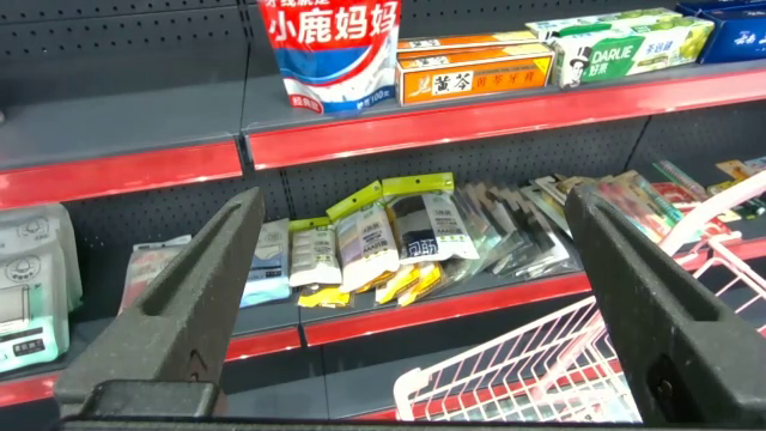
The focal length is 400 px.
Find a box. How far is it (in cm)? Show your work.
Position in the image: (456, 76)
Edges: (472, 52), (478, 93)
Size in the image = sqrt((478 - 472)**2 + (93 - 52)**2) = 41 px
Actual size ~ 4.6 cm
Distance from the camera = focal length * actual size / size in the image = 400 * 4.6 / 41 = 44.9 cm
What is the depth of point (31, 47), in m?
0.598
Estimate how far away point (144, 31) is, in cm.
61.1
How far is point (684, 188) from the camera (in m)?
1.002
